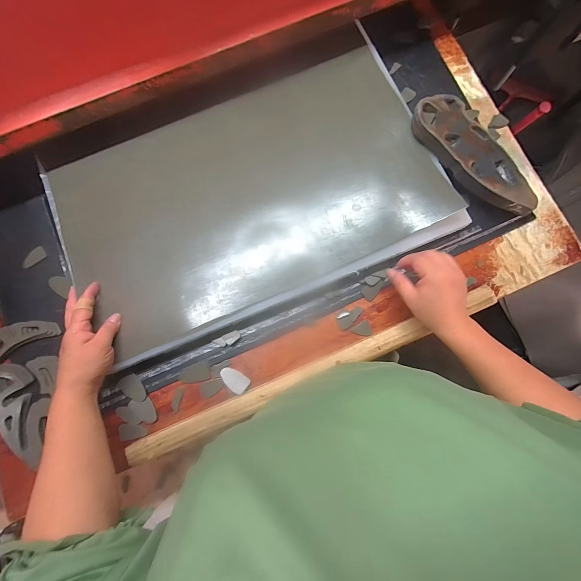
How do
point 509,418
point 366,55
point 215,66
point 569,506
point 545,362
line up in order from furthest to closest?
point 545,362 → point 366,55 → point 215,66 → point 509,418 → point 569,506

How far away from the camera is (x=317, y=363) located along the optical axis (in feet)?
1.324

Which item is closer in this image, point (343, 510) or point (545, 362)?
point (343, 510)

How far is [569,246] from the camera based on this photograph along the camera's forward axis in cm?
47.2

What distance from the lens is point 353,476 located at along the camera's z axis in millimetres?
177

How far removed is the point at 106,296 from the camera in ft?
1.351

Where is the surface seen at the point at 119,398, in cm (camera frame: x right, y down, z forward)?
(-26.4, 16.8, 42.4)

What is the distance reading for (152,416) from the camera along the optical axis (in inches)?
16.23

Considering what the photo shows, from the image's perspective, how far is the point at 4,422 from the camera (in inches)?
16.26

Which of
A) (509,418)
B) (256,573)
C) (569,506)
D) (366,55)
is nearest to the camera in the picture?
(569,506)

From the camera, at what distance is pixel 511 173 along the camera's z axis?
1.522ft

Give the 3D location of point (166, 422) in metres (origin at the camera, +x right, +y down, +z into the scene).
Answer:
(-0.187, 0.200, 0.413)

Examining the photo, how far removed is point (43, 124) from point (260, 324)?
409 mm

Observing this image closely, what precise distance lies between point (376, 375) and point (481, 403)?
0.264ft

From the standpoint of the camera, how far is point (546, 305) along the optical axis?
1.158 metres

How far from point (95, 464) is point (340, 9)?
0.703 m

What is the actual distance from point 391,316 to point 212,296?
28.0cm

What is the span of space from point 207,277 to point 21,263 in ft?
1.078

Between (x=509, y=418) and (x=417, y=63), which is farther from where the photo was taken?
(x=417, y=63)

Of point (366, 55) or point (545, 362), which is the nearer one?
point (366, 55)

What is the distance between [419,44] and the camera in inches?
21.11

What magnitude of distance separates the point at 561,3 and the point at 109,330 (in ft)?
3.341

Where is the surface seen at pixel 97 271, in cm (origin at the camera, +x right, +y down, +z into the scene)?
(-29.0, -2.8, 41.7)
